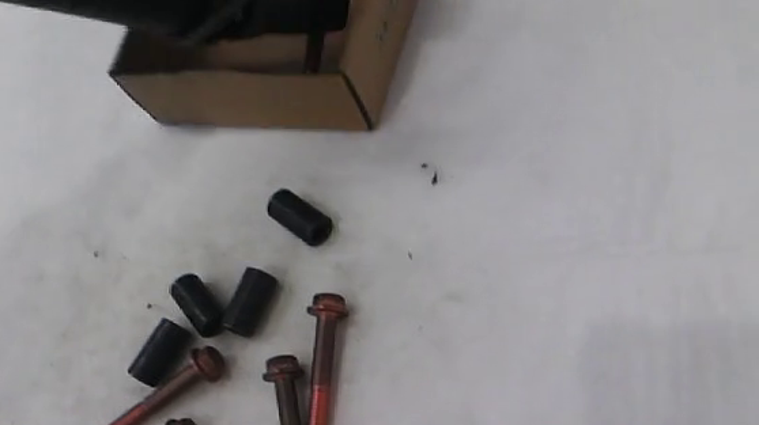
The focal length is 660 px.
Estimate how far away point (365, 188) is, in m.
0.35
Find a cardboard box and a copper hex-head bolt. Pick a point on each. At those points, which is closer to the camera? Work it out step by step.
Cardboard box: pixel (229, 82), depth: about 35.6 cm
Copper hex-head bolt: pixel (283, 370), depth: about 32.0 cm
Depths: 32.0 < 35.6
Closer to the camera: copper hex-head bolt
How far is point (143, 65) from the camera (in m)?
0.38
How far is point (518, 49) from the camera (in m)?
0.35
